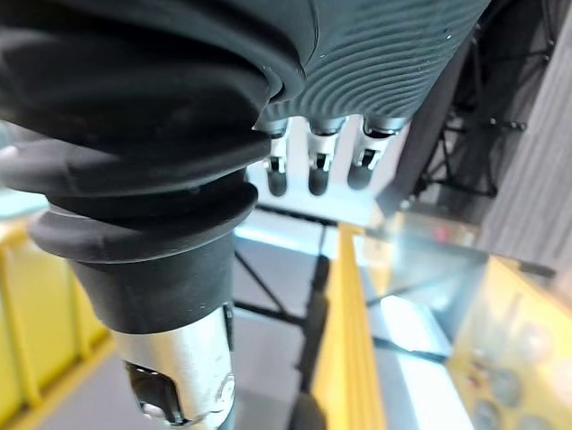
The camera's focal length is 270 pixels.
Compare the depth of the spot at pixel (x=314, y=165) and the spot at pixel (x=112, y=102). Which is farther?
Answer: The spot at pixel (x=314, y=165).
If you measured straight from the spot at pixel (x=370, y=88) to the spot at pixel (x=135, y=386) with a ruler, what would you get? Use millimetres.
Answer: Approximately 125 millimetres.
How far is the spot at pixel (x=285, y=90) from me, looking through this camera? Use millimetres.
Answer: Approximately 71 millimetres.
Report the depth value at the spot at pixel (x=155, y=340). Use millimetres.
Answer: Approximately 82 millimetres.
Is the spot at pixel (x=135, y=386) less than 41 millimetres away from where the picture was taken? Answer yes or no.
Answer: No.
